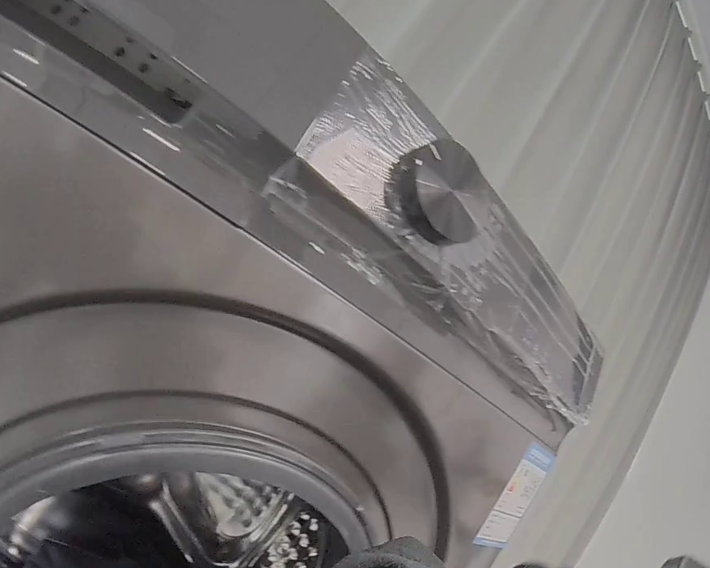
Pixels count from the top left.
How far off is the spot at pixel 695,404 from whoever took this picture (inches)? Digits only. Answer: 74.5
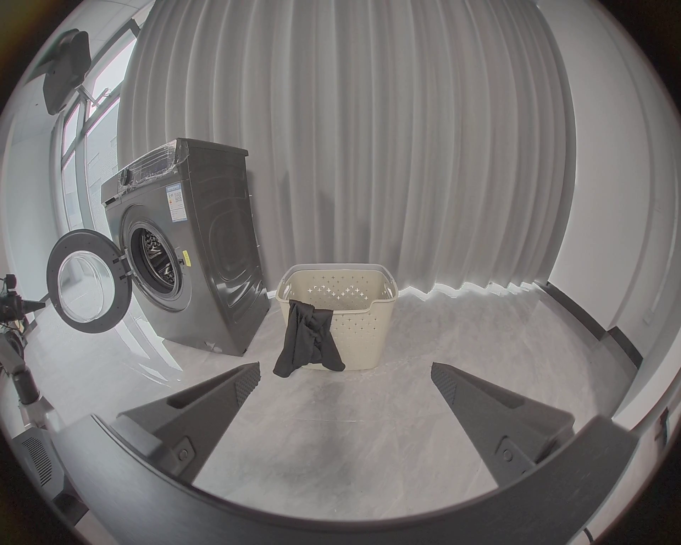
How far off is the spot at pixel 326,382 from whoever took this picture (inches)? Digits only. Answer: 24.8
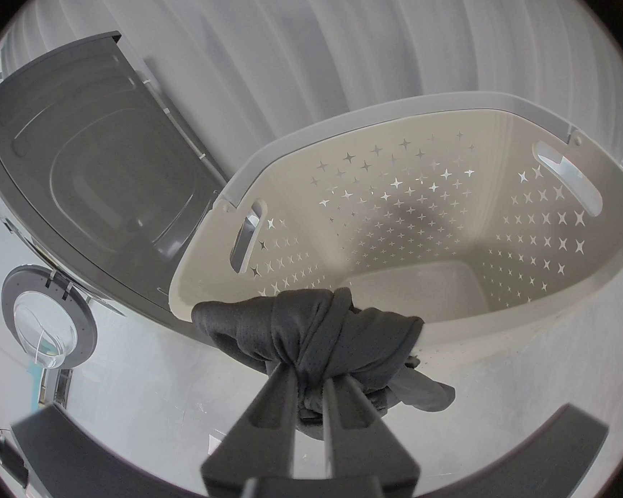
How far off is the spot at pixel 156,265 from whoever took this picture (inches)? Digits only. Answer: 11.2
